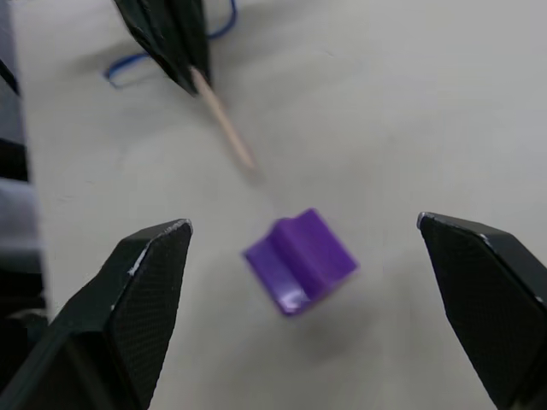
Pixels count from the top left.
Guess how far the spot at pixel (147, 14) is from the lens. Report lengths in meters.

The spot at pixel (147, 14) sits about 0.146 m away.

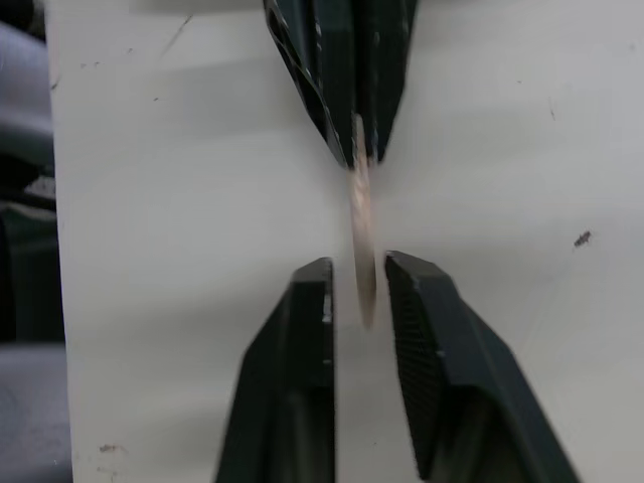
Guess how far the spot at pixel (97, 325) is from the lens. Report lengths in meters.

The spot at pixel (97, 325) sits about 0.112 m away.

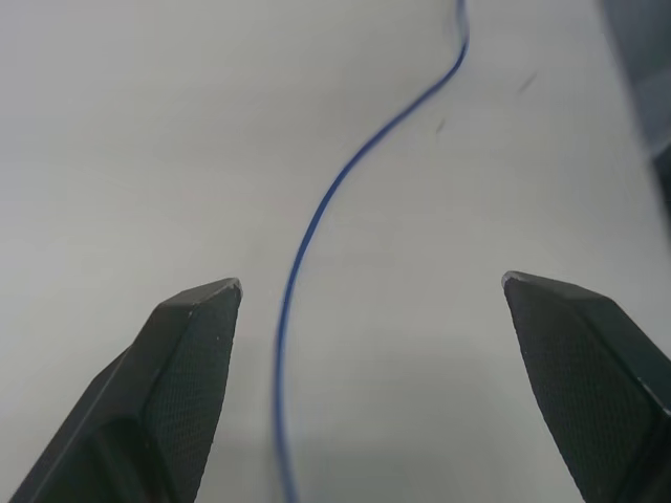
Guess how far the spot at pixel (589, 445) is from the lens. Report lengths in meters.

The spot at pixel (589, 445) sits about 0.069 m away.

